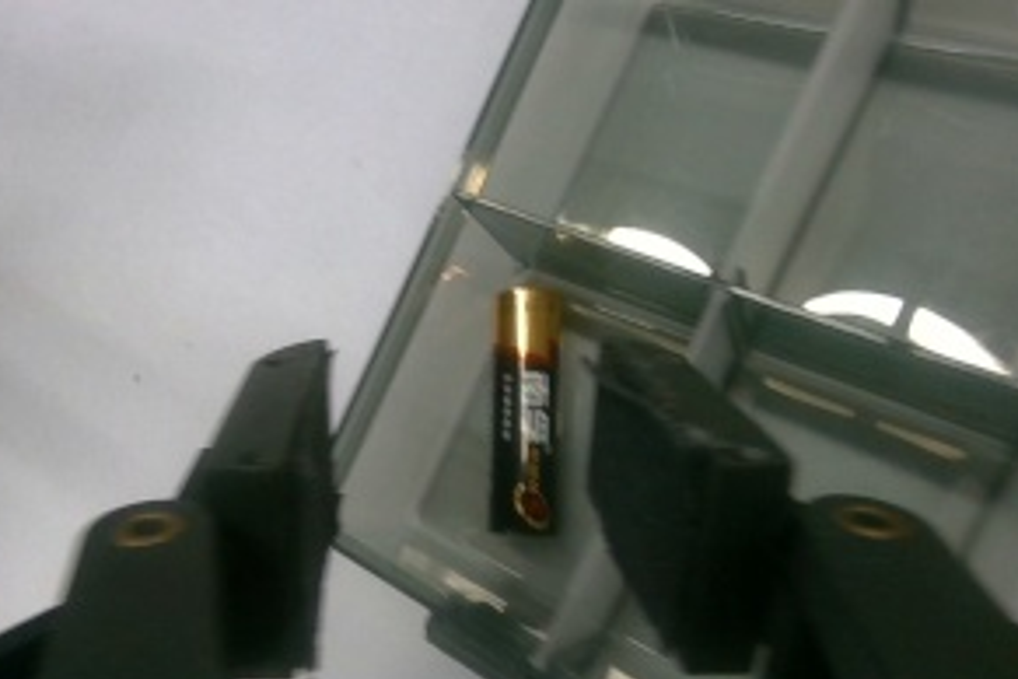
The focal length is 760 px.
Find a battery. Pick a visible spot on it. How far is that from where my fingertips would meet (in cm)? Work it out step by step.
Where the fingertips would meet: pixel (467, 478), depth ≈ 11.2 cm
Battery: pixel (529, 306), depth ≈ 15.2 cm
Forward = object depth − fingertip depth = 15.2 − 11.2 = 4.0 cm
Right of the fingertips ≈ 1.6 cm
Down from the fingertips ≈ -3.1 cm
Distance = √(forward² + right² + down²) = √(4.0² + 1.6² + (-3.1)²) = 5.3 cm
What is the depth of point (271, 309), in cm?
19.5
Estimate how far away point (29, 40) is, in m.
0.256
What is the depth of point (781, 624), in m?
0.072
